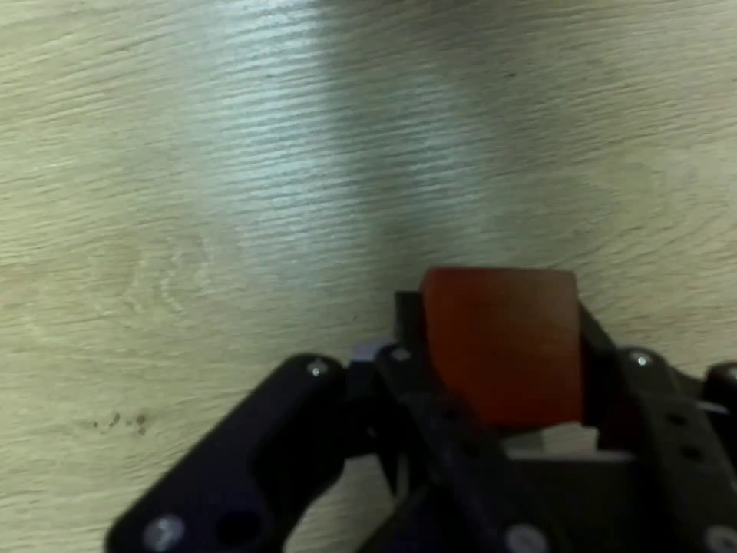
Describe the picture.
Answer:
A dark robotic gripper holds a reddish-orange block above a light wood-grain surface with a patch of glare.
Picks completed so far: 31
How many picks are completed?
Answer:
31 picks
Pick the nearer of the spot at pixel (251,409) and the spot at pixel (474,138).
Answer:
spot at pixel (251,409)
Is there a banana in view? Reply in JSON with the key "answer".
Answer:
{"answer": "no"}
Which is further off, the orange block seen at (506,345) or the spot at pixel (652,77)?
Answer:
spot at pixel (652,77)
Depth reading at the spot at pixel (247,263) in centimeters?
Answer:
24.7
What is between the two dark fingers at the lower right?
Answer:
It is a block.
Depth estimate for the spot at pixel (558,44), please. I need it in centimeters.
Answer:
26.0
